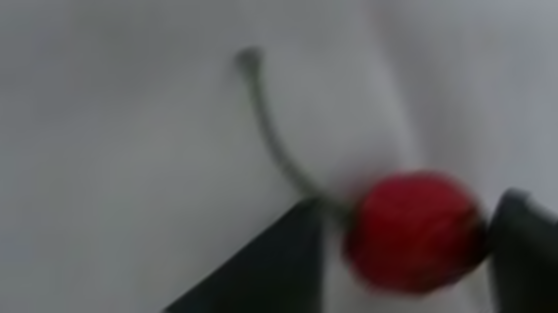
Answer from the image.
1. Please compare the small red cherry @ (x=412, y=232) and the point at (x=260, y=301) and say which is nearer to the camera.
the point at (x=260, y=301)
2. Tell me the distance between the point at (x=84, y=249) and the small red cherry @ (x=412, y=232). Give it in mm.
49 millimetres
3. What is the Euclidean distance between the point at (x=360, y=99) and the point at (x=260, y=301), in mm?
48 millimetres
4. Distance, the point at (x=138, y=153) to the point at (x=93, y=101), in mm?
10 millimetres
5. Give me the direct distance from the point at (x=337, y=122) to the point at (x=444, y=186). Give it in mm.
20 millimetres
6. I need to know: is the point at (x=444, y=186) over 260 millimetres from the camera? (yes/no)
no
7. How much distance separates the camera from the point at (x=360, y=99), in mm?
111 millimetres
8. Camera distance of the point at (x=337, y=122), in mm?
111 millimetres
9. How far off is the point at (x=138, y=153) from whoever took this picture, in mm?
103 millimetres
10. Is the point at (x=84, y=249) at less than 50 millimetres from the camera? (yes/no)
no
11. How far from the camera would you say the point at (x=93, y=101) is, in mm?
100 millimetres
